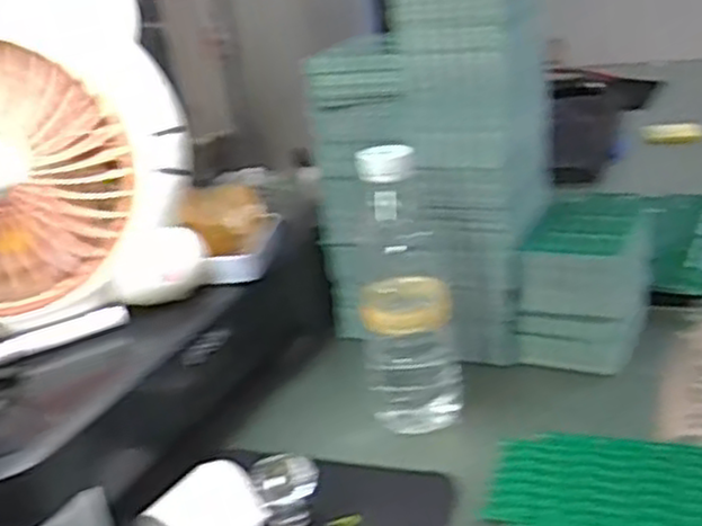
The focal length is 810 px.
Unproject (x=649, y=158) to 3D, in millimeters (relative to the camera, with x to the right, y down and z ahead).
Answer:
(443, -155, 1181)

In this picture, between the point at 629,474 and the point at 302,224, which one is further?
the point at 302,224

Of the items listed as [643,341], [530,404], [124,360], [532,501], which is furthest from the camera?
[530,404]

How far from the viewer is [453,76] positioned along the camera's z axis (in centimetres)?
63.4

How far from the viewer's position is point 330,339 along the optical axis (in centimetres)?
80.7

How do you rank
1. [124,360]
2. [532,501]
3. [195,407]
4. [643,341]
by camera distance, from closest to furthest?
1. [532,501]
2. [124,360]
3. [195,407]
4. [643,341]

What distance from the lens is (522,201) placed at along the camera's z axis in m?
0.70

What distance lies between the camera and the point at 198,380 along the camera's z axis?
67.7cm

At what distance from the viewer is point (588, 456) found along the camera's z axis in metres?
0.59

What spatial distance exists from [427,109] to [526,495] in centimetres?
31.3

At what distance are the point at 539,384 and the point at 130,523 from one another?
0.47 meters

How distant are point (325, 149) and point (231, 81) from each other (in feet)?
4.14

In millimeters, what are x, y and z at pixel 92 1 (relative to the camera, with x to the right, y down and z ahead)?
(-179, -182, 567)

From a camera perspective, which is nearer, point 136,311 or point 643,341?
point 136,311

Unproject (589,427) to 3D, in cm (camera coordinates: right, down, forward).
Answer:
(24.9, 17.1, 83.1)

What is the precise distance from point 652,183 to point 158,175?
2.666 feet

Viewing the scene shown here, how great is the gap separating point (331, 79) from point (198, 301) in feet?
0.72

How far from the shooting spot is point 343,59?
67.9 centimetres

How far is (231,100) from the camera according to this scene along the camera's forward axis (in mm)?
1951

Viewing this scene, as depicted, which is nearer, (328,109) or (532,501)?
(532,501)

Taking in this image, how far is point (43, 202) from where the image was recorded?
56.1 cm

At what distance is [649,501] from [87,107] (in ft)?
1.53

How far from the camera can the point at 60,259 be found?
57.2cm
